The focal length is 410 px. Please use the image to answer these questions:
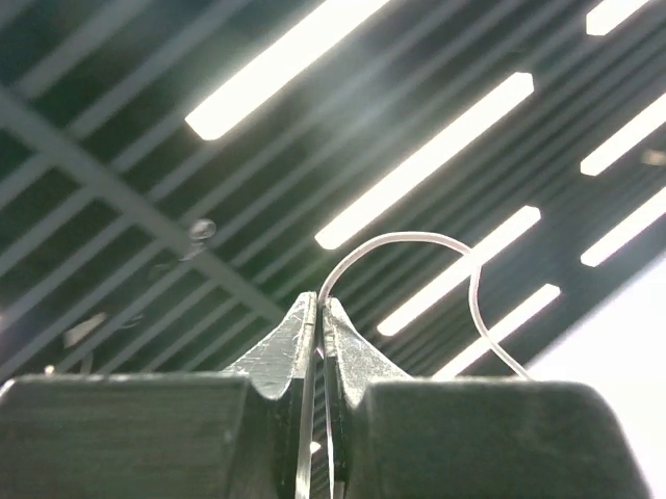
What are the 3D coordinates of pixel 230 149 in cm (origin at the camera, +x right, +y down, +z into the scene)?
(-32.5, -35.9, 140.6)

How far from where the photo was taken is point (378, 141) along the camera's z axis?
1658 mm

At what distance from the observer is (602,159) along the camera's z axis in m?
2.438

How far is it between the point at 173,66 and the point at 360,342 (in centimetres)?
131.7

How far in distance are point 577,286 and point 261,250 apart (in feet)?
8.810

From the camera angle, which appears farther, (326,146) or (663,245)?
(663,245)

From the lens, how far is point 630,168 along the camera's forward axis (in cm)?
261.2

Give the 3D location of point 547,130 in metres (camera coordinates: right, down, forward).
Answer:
(1.147, -0.632, 2.078)

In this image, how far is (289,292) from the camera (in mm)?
1908

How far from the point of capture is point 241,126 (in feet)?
4.470

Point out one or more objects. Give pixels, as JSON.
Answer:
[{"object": "single white cable", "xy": [416, 237]}]

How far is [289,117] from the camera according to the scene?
1428mm

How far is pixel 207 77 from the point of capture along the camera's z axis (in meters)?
1.245

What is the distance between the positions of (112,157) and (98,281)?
18.97 inches

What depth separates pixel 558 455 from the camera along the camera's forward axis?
3.0cm

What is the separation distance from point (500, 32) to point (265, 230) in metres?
1.253

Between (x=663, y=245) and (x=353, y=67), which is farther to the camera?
(x=663, y=245)

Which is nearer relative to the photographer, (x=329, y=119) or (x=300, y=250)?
(x=329, y=119)
